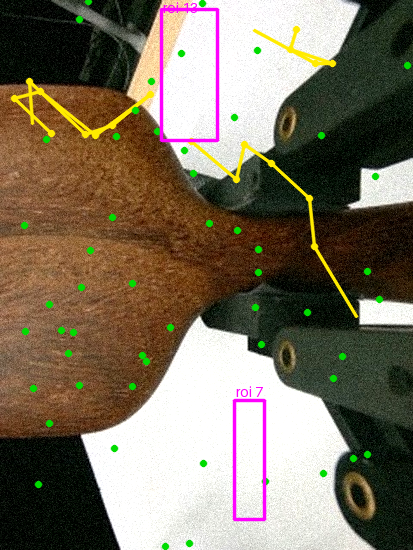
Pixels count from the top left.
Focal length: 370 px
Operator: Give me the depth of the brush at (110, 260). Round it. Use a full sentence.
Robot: The distance between the camera and the brush at (110, 260) comes out to 0.08 meters.
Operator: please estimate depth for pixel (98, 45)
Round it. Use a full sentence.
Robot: Looking through the camera, pixel (98, 45) is about 1.80 meters away.
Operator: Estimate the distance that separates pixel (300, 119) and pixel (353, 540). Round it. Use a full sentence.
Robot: Pixel (300, 119) and pixel (353, 540) sit about 0.27 meters from each other.
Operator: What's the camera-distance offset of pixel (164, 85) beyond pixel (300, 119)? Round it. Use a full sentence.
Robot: The difference in camera distance, pixel (164, 85) minus pixel (300, 119), is 0.33 meters.
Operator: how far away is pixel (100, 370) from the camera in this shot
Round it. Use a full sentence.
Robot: From the lens, pixel (100, 370) is about 0.08 meters away.
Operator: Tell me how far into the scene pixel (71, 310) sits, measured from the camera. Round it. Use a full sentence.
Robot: From where the picture was taken, pixel (71, 310) is about 0.08 meters away.
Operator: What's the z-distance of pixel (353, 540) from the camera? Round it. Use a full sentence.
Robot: From the lens, pixel (353, 540) is about 0.23 meters away.
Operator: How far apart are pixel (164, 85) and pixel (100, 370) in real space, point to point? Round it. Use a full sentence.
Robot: The real-world distance between pixel (164, 85) and pixel (100, 370) is approximately 0.39 meters.
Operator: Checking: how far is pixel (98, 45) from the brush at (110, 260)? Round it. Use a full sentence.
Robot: Going straight from pixel (98, 45) to the brush at (110, 260) covers 2.09 meters.
